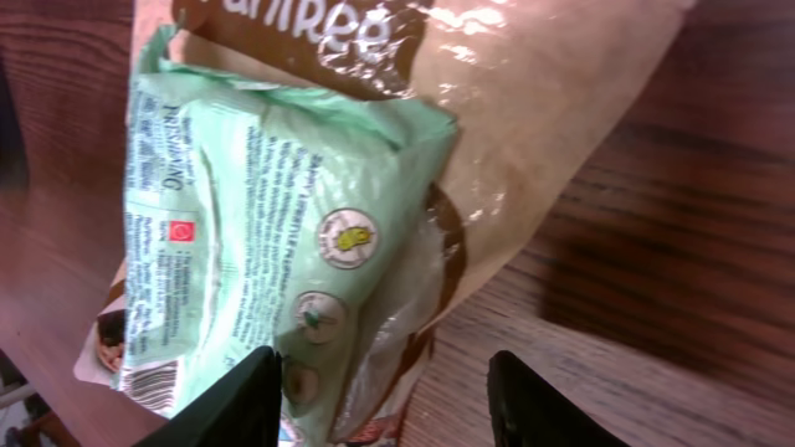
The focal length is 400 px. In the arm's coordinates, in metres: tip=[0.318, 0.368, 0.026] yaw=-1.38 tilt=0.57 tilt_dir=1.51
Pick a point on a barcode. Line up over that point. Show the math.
Barcode: pixel (147, 384)
Spot straight below the gripper: (432, 330)
Gap right in the picture ~ -0.070 m
Gap up in the picture ~ -0.019 m
Picture right, in the arm's axes = (cos(yaw), sin(yaw)) = (cos(-1.38), sin(-1.38)) = (0.190, -0.982)
Picture up, in the arm's axes = (-sin(yaw), cos(yaw)) = (0.982, 0.190)
Move = gap right * picture right + gap up * picture up = -0.070 * (0.190, -0.982) + (-0.019) * (0.982, 0.190) = (-0.032, 0.065) m
New position = tip + move = (0.318, 0.368) + (-0.032, 0.065) = (0.286, 0.433) m
Length of the move = sqrt((-0.032)**2 + 0.065**2) = 0.072 m
Lined up before moving (within 0.02 m)? 0.072 >= 0.02, so no
